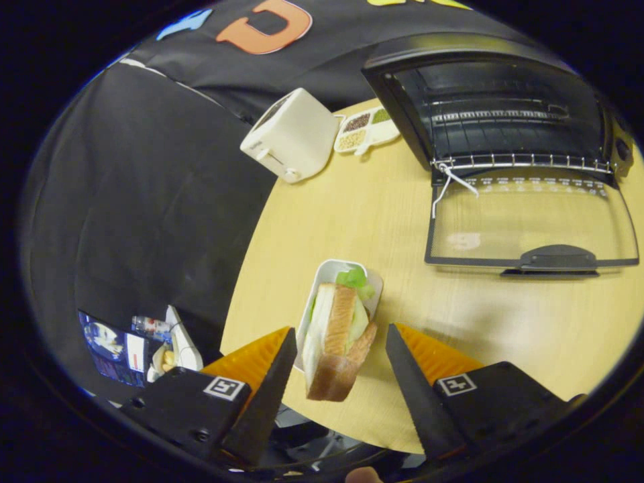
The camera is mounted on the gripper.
The distance of the white pop-up toaster located at <288, 136> from the small white tray located at <328, 274> is about 27.6 centimetres.
The depth of pixel <289, 229> is 45.8 centimetres.
Straight-line distance, the wooden table located at <369, 214> to pixel <324, 364>: 26.4 centimetres.
For the white pop-up toaster located at <288, 136> versus the small white tray located at <328, 274>, closer to the camera is the small white tray.
In camera coordinates, the wooden table located at <369, 214> has a depth of 33.2 centimetres.
The Euclidean distance from pixel <289, 229> to pixel <400, 180> measures 25.0 centimetres.
The camera sees pixel <239, 230> at a depth of 92.8 centimetres.
